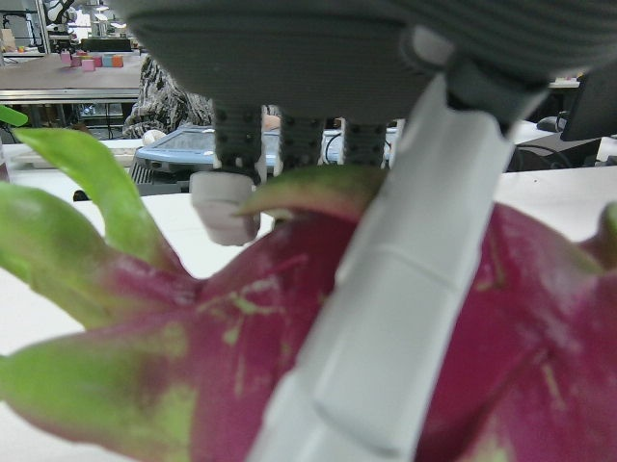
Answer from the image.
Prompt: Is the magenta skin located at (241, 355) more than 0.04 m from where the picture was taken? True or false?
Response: true

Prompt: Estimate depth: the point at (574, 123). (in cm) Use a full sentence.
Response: The z-distance from the camera to the point at (574, 123) is 81.6 cm.

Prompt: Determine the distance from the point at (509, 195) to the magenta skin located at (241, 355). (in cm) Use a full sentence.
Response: distance from the point at (509, 195) to the magenta skin located at (241, 355) is roughly 59.6 cm

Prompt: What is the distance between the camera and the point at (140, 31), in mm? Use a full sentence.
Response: From where the picture was taken, the point at (140, 31) is about 79 mm away.

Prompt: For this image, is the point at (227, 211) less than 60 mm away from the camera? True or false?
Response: false

